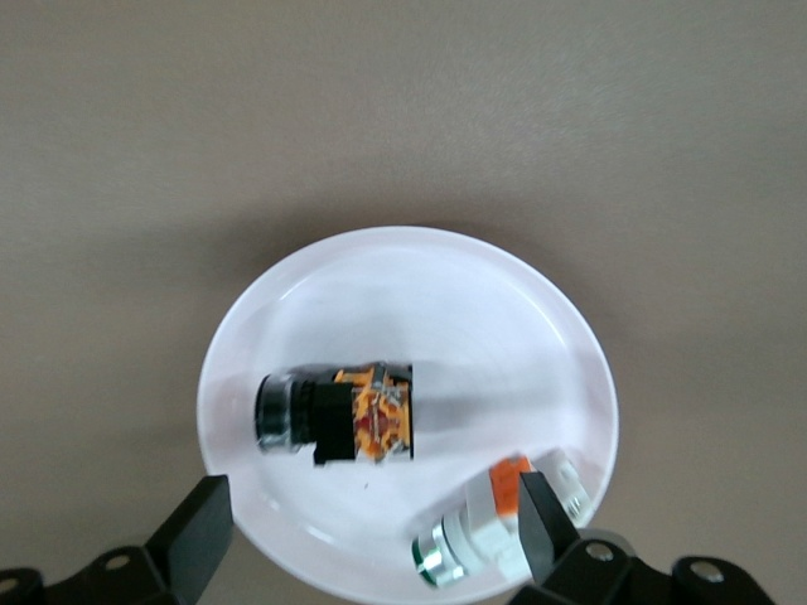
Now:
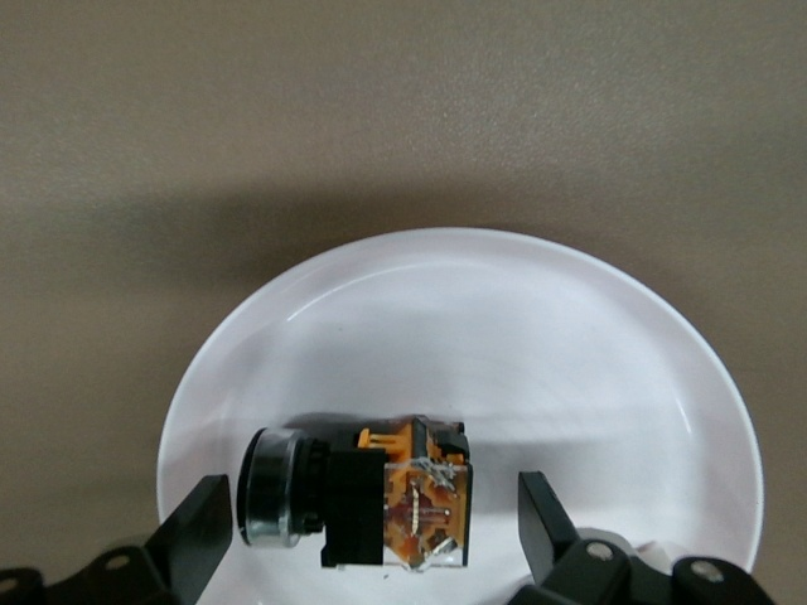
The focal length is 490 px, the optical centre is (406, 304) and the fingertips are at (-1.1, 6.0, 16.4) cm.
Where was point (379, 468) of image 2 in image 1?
[348, 393]
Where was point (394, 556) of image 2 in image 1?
[363, 453]
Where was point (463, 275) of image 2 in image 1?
[405, 259]
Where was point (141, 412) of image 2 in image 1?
[184, 371]
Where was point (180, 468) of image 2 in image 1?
[215, 406]
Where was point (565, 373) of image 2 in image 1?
[482, 326]
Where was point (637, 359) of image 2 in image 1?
[530, 314]
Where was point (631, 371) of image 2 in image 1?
[527, 322]
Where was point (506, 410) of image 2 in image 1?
[442, 354]
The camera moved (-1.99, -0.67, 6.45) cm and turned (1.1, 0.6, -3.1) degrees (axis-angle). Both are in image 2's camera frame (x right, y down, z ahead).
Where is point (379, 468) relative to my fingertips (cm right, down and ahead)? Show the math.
Match in image 1: (348, 393)
Lens distortion: small
With the camera's turn undone = (348, 393) rotated by (-1.1, -0.6, 3.1) degrees = (338, 399)
Disparity in y = 399 − 468 = -69 px
Pixels from centre = 399 − 304 = 95 px
Depth = (focal length × move down − pixels from centre × move ahead) / disparity = (490 × (-0.67) − 95 × 6.45) / (-69) = (-328.3 − 612.75) / (-69) = -941.05 / (-69) = 13.6 cm
Right of the camera = (x − centre x) × depth / focal length = (379 − 406) × 13.6 / 490 = -0.7 cm
Down from the camera = (y − centre y) × depth / focal length = (468 − 304) × 13.6 / 490 = 4.6 cm
Offset = (right, down, depth) − fingertips = (-0.7, 4.6, 13.6) − (-1.1, 6.0, 16.4) = (0.4, -1.4, -2.8) cm
Between the fingers? maybe
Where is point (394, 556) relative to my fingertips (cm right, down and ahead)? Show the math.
Match in image 1: (363, 453)
Lens distortion: small
With the camera's turn undone = (363, 453) rotated by (-1.1, -0.6, 3.1) degrees = (349, 461)
Disparity in y = 461 − 556 = -95 px
Pixels from centre = 461 − 304 = 157 px
Depth = (focal length × move down − pixels from centre × move ahead) / disparity = (490 × (-0.67) − 157 × 6.45) / (-95) = (-328.3 − 1012.65) / (-95) = -1340.95 / (-95) = 14.1 cm
Right of the camera = (x − centre x) × depth / focal length = (394 − 406) × 14.1 / 490 = -0.3 cm
Down from the camera = (y − centre y) × depth / focal length = (556 − 304) × 14.1 / 490 = 7.3 cm
Offset = (right, down, depth) − fingertips = (-0.3, 7.3, 14.1) − (-1.1, 6.0, 16.4) = (0.8, 1.3, -2.3) cm
Between the fingers? maybe
